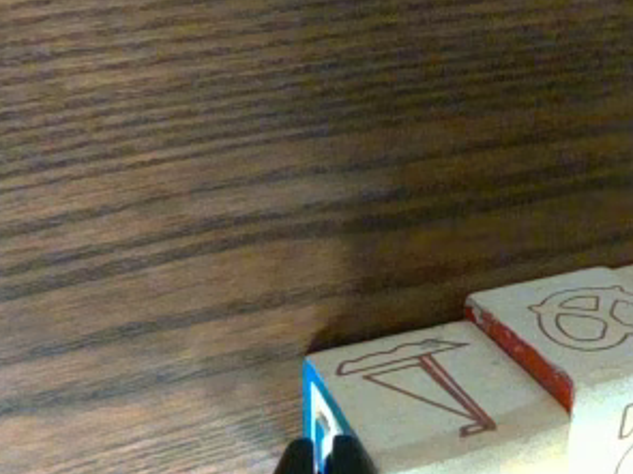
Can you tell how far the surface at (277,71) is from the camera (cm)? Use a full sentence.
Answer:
The camera's distance to the surface at (277,71) comes out to 9.8 cm.
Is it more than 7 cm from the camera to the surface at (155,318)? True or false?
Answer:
True.
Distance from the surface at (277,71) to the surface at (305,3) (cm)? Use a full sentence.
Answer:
The distance from the surface at (305,3) to the surface at (277,71) is 1.0 cm.
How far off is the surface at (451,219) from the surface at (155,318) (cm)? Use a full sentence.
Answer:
The surface at (451,219) lies at a distance from the surface at (155,318) of about 5.1 cm.
